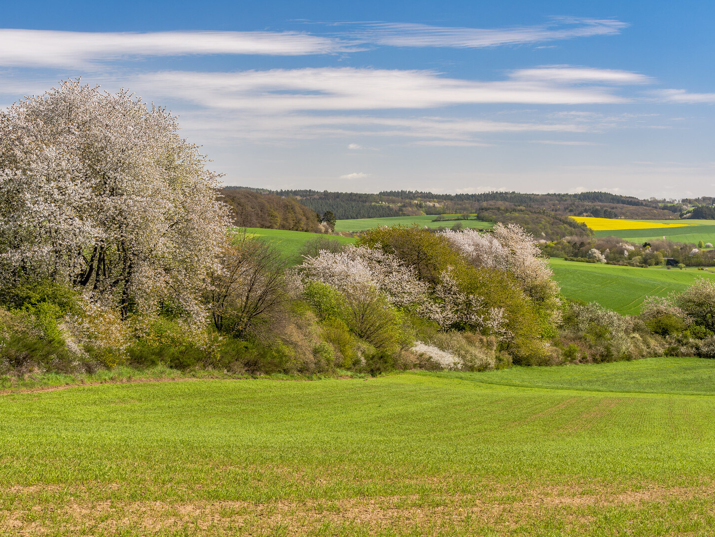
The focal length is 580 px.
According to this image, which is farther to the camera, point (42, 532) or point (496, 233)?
point (496, 233)

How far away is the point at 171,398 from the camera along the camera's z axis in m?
23.4

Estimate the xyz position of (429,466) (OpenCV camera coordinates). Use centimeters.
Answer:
(179, 493, 1448)

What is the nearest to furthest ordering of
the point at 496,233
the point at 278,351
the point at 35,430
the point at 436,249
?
the point at 35,430 < the point at 278,351 < the point at 436,249 < the point at 496,233

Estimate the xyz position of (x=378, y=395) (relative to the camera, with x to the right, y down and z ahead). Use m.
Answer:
(1.06, 6.32, 29.03)

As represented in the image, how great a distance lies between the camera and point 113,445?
45.9ft

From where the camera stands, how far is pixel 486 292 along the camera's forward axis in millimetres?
51302

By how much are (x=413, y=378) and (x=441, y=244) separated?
1794 cm

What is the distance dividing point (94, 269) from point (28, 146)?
23.3 feet

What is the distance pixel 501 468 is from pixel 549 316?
48289mm

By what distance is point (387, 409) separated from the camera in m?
25.1

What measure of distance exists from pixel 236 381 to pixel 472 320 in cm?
2668

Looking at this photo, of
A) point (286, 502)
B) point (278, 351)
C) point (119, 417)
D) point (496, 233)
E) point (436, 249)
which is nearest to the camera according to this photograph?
point (286, 502)

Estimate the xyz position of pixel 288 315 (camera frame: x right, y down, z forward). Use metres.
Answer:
(-4.17, 2.84, 35.05)

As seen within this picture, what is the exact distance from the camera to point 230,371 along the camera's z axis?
31.2m

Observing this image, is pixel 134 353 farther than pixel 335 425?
Yes

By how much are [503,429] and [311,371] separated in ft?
49.5

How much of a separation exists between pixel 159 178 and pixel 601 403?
26.5 m

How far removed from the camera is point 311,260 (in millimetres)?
48264

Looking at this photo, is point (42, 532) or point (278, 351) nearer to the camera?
point (42, 532)

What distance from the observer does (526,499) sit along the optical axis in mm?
11924

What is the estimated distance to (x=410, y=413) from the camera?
80.6 ft

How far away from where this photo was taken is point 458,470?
561 inches
